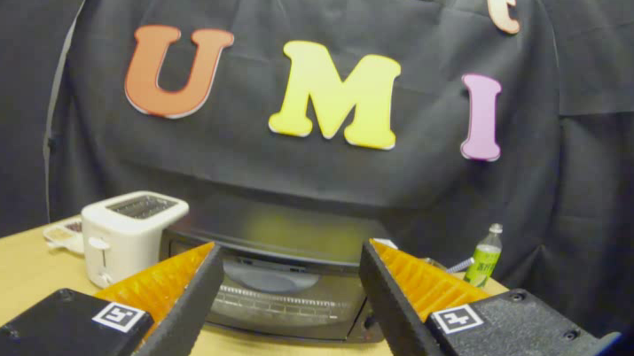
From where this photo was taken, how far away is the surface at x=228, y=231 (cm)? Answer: 33.9 cm
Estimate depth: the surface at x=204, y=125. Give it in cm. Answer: 67.7 cm
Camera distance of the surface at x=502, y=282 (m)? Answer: 0.832 m
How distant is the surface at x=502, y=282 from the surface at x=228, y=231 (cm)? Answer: 99.7 cm
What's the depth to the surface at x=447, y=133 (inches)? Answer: 30.4 in
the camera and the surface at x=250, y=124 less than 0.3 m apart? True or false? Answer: False
